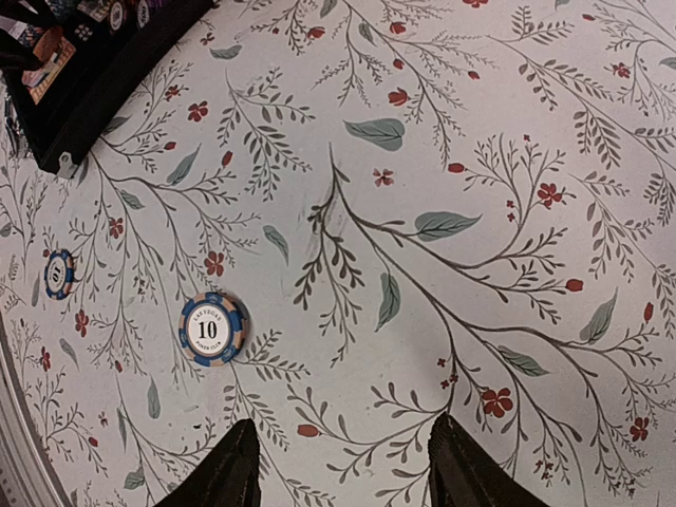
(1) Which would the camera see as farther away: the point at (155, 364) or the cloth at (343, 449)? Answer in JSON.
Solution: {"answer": "point at (155, 364)"}
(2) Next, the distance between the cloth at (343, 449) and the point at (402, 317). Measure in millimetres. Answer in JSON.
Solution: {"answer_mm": 73}
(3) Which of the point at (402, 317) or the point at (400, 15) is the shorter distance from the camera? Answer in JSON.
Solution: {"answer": "point at (402, 317)"}
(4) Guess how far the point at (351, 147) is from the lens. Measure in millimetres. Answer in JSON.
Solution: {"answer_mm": 187}
